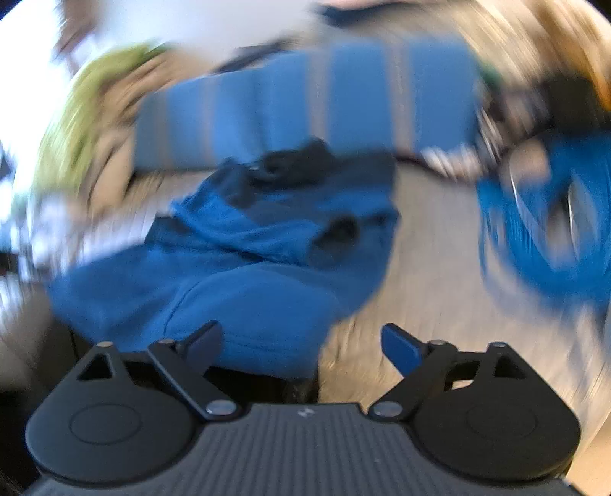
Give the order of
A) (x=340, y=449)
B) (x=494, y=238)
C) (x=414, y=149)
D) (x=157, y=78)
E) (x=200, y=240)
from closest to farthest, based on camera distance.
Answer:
(x=340, y=449) < (x=494, y=238) < (x=200, y=240) < (x=414, y=149) < (x=157, y=78)

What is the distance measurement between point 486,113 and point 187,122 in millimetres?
863

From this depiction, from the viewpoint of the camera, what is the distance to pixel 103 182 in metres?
0.826

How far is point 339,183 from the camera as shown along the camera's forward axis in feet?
1.792

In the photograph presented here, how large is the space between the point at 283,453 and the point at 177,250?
1.672 ft

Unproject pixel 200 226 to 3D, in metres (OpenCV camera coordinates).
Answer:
(-0.200, -0.059, 0.521)

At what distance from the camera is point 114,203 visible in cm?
86.6

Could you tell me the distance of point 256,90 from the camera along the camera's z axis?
0.732m

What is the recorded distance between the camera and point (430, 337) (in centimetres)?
30.3

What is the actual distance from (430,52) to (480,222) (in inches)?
16.46

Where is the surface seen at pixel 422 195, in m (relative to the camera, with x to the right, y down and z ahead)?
(0.239, -0.125, 0.525)

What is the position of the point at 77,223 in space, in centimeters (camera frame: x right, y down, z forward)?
(-80.3, -12.1, 76.4)

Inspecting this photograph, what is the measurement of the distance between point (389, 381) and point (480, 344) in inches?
4.75

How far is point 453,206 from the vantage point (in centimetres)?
48.0

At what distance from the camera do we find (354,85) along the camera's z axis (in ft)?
1.935

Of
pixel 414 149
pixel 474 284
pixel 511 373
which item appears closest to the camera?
pixel 511 373

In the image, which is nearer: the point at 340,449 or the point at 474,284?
the point at 340,449

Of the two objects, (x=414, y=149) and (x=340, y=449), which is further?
(x=414, y=149)

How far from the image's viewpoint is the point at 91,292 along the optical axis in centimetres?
32.8

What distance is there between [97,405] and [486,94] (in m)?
0.710

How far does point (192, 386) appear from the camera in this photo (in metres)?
0.063

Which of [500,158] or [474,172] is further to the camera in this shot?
[474,172]

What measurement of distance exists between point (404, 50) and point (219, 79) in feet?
1.853
